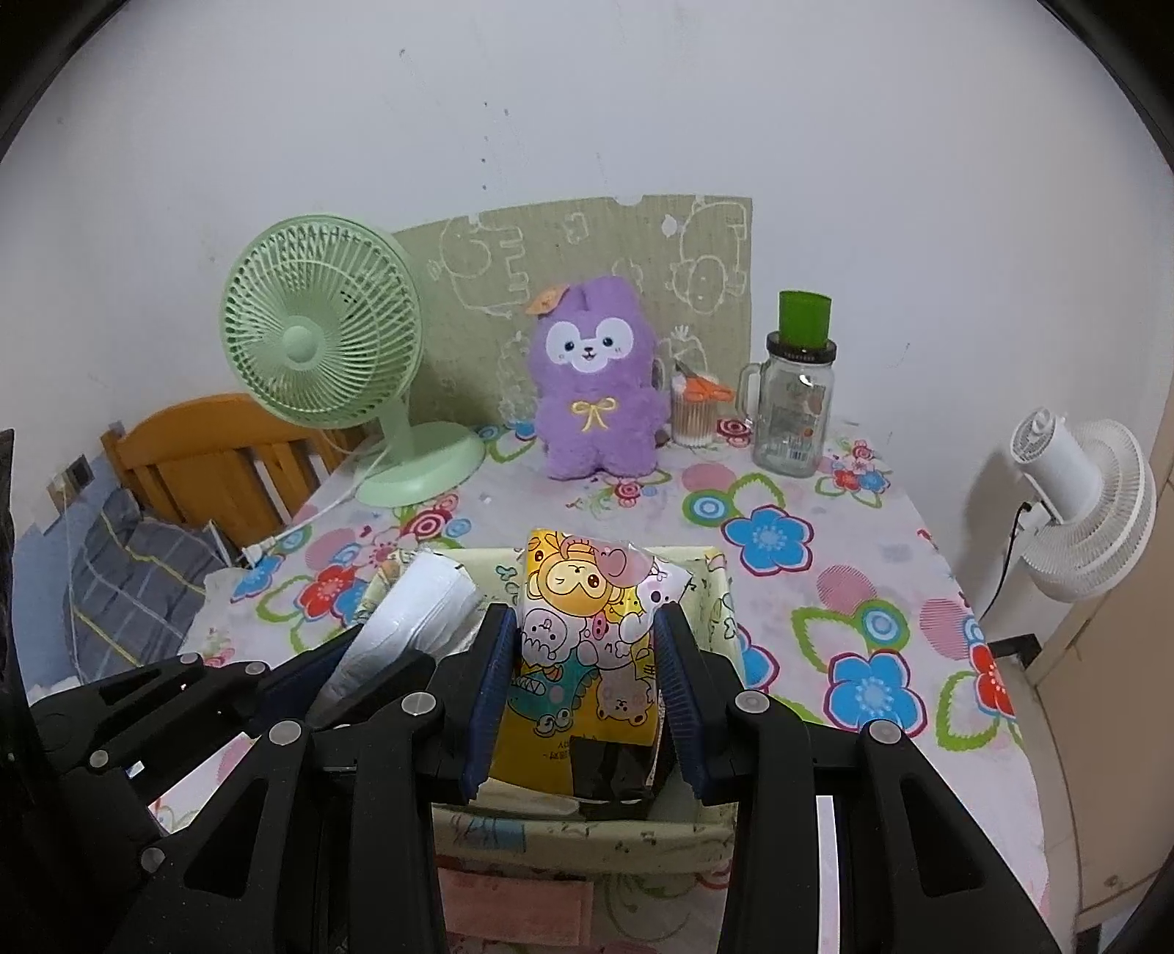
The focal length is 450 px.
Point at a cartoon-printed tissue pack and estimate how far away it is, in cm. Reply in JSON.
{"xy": [588, 639], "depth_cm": 11.5}
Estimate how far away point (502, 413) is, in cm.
59.7
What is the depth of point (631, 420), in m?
0.441
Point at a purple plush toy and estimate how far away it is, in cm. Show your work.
Location: (593, 379)
Edge pixels: (536, 385), (652, 373)
Apparent size = sqrt((652 - 536)**2 + (385 - 373)**2) = 117 px
Actual size ~ 12.2 cm
Distance = focal length * actual size / apparent size = 450 * 12.2 / 117 = 46.9 cm
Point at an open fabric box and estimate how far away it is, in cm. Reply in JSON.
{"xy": [716, 588], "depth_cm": 21.2}
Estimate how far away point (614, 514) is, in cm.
42.3
